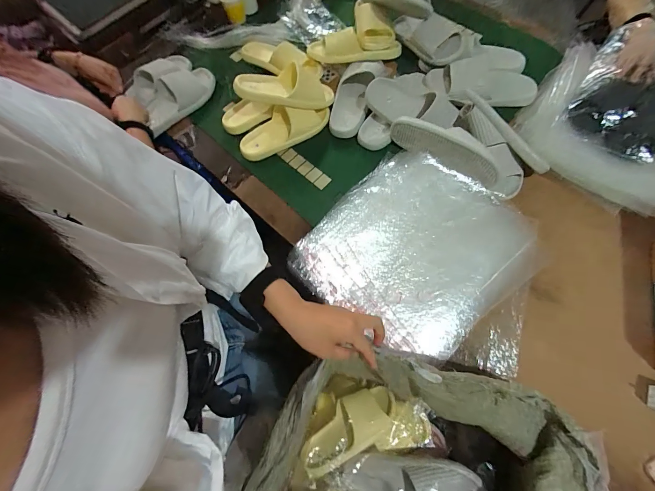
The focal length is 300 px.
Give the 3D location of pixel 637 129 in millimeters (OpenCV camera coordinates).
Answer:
(685, -256, 657)

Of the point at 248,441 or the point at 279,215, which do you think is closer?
the point at 279,215

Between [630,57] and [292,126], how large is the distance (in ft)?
2.711

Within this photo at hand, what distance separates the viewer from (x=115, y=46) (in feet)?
2.781

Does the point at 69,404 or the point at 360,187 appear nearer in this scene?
the point at 69,404

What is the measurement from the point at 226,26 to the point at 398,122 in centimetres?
62.4

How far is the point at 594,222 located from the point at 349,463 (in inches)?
29.81

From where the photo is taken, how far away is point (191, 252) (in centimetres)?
35.4

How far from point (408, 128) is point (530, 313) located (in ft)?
1.625

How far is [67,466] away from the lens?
18.1 centimetres

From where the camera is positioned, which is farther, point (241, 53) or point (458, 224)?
point (241, 53)

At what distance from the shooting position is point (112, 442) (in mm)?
209

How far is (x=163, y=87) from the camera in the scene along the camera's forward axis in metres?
0.805

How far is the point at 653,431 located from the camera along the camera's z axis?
20.76 inches

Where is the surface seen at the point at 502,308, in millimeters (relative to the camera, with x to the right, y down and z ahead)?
(358, 129, 607)

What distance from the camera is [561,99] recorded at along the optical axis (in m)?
0.730

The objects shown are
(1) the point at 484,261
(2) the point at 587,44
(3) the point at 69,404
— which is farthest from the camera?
(2) the point at 587,44

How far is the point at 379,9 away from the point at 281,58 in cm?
28.8

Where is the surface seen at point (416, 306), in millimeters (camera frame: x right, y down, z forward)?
(183, 125, 612)

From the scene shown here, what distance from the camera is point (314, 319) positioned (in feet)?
1.215

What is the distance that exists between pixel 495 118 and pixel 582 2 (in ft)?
5.988

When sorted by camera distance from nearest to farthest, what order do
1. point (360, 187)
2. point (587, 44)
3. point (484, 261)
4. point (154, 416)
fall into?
point (154, 416) → point (484, 261) → point (360, 187) → point (587, 44)

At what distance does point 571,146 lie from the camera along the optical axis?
0.691m
